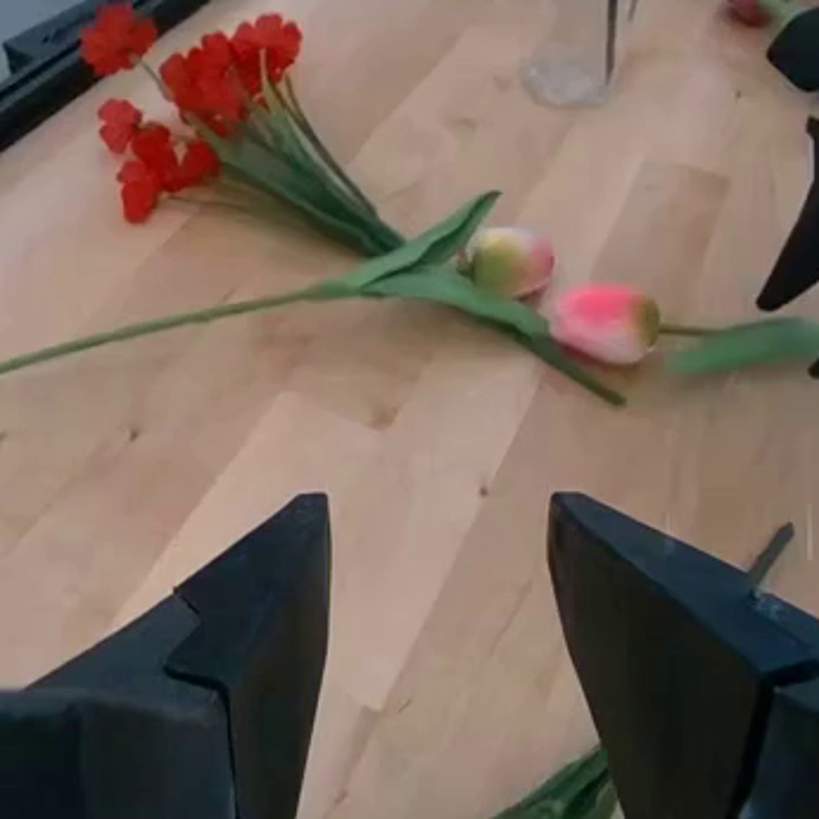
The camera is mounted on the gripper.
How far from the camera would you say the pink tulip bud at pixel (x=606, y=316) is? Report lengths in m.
It's roughly 0.322 metres from the lens.
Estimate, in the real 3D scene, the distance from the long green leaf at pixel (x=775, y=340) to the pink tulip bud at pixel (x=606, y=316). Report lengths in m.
Looks like 0.091 metres.
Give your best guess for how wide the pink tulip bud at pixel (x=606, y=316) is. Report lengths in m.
My estimate is 0.032 metres.
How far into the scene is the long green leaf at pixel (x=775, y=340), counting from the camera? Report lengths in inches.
Somewhere near 13.8 inches.
